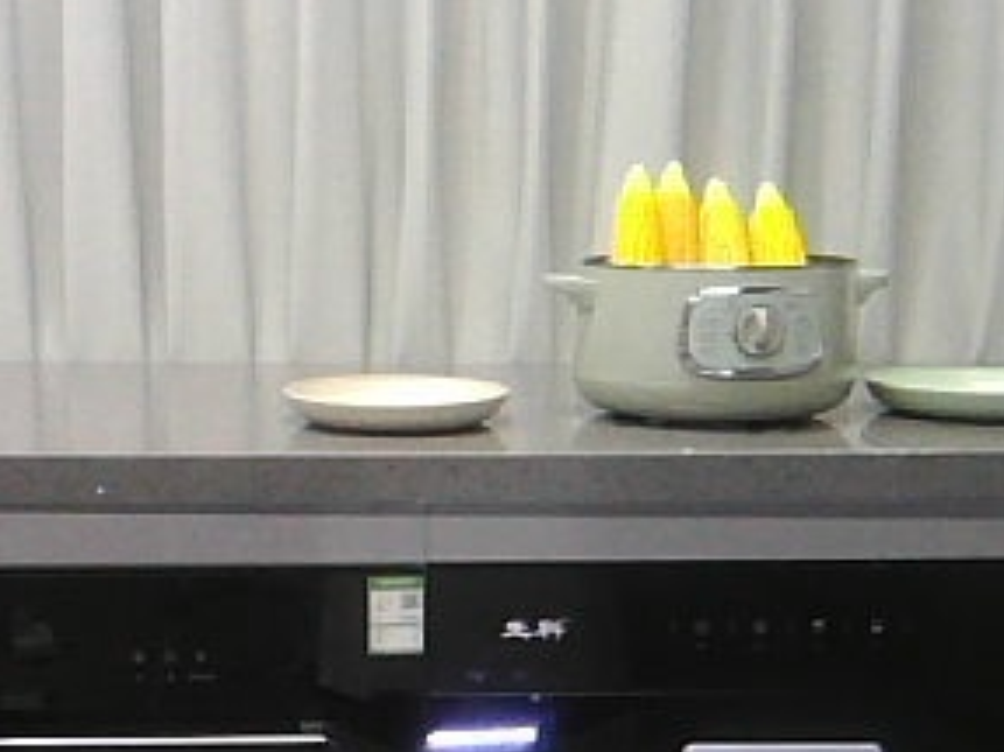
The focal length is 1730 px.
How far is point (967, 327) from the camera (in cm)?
193.9
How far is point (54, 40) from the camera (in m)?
1.854
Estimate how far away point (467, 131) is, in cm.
187.9
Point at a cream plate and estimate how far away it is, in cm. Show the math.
Pixel: (334, 400)
Endpoints: (292, 403), (498, 403)
Apparent size = 498 − 292 = 206 px
Real size ≈ 16.9 cm
Distance = focal length × real size ÷ apparent size = 1730 × 16.9 ÷ 206 = 141.9 cm
